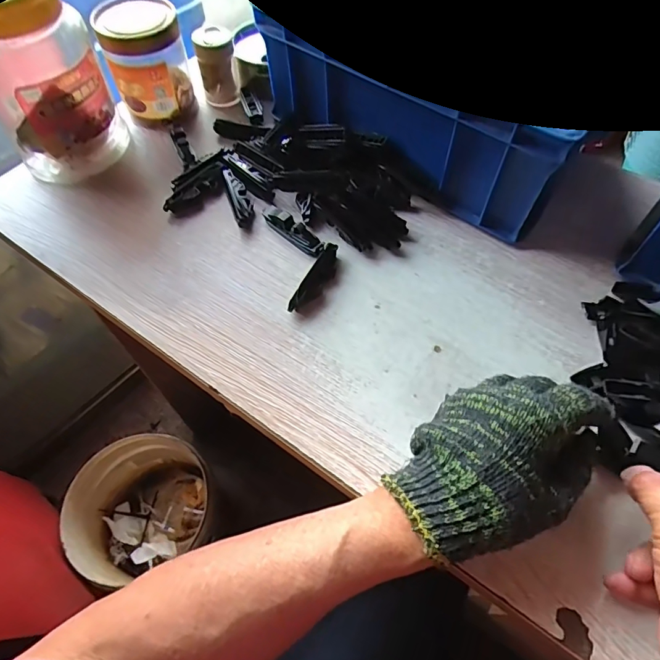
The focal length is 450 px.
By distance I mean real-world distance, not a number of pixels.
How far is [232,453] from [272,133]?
0.831 meters

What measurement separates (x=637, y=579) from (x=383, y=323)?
24.8cm

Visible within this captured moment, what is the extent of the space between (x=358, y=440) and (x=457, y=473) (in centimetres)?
9.4

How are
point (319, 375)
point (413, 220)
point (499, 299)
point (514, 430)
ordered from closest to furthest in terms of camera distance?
point (514, 430) < point (319, 375) < point (499, 299) < point (413, 220)

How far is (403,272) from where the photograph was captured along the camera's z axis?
0.430m

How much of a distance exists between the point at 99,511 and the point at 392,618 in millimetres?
685

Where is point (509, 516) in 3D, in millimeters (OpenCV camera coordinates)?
(102, 106, 255)

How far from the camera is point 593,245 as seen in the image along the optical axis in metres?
0.441

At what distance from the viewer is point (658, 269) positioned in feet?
1.285

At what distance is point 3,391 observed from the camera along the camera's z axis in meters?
1.081

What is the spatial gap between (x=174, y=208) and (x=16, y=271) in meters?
0.871

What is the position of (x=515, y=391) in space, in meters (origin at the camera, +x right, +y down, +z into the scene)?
(0.122, 0.040, 0.293)

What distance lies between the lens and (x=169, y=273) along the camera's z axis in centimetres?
43.7

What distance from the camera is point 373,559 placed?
0.263m

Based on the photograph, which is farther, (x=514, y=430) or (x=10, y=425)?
(x=10, y=425)

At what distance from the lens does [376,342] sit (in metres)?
0.390

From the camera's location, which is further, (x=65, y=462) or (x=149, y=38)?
(x=65, y=462)

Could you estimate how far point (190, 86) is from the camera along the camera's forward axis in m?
0.541

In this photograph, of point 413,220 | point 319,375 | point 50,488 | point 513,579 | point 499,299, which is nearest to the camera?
point 513,579

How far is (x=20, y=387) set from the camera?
111.0cm

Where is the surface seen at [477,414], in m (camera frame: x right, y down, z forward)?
(0.095, 0.054, 0.286)

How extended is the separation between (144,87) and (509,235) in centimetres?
42.6

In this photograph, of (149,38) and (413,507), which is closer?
(413,507)
